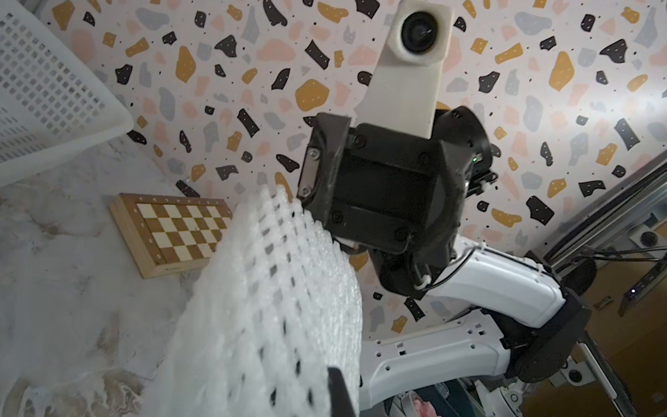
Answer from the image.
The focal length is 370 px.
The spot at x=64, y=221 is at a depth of 17.8 in.
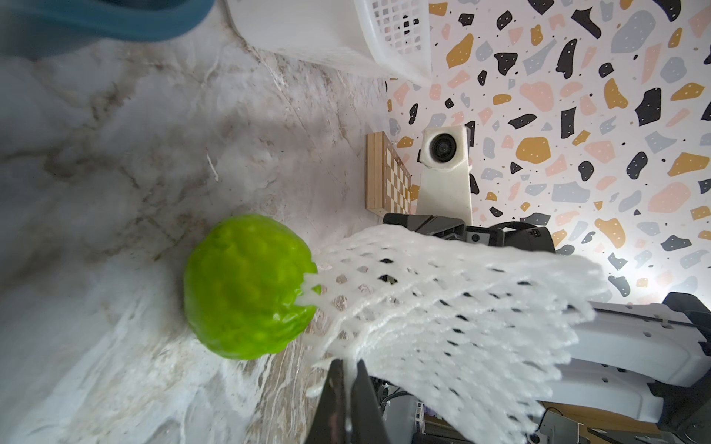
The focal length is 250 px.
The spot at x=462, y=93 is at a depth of 21.7 in.
